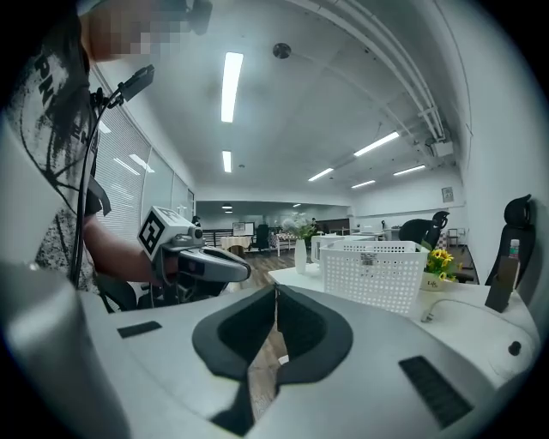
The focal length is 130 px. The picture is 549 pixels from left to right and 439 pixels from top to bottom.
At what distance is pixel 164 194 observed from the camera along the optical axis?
84.55 inches

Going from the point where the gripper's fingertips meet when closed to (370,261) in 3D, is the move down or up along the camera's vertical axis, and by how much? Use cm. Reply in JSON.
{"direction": "down", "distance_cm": 7.2}

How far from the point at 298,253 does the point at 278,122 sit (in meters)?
3.484

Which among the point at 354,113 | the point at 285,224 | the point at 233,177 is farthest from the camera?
the point at 233,177

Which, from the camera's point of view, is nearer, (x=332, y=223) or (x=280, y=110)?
(x=280, y=110)

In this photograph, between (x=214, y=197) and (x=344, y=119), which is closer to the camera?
(x=344, y=119)

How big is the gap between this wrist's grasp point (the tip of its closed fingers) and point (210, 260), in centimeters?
10.2

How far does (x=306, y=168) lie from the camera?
18.335 feet

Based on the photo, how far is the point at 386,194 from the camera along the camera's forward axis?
4.846 metres

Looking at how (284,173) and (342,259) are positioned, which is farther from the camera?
(284,173)

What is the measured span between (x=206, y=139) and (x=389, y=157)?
21.071ft

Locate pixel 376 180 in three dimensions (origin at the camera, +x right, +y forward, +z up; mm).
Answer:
(4681, 5049, 1872)

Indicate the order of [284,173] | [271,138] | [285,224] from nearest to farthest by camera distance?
[285,224], [271,138], [284,173]

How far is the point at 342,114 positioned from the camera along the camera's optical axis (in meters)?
2.468

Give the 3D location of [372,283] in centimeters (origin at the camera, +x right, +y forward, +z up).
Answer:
(30.0, 32.5, -19.5)

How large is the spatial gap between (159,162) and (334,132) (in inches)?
171.89

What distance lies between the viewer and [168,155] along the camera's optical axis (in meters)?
2.221

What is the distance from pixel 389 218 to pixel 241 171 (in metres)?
7.163

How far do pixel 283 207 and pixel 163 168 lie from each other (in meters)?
4.879

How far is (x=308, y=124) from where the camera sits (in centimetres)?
297.1

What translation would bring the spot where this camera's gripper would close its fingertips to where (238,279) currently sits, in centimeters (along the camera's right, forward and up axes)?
(-4.6, 6.4, -2.9)

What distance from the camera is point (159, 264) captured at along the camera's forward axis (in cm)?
14.2

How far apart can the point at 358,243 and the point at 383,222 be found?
652.6 cm

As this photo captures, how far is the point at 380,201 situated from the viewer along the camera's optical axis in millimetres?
5076

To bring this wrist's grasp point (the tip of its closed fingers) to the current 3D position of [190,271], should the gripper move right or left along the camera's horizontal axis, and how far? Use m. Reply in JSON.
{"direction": "left", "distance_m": 0.116}

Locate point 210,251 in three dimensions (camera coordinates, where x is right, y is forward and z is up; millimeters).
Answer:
(-116, 215, -55)

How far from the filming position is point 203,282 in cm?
19.4
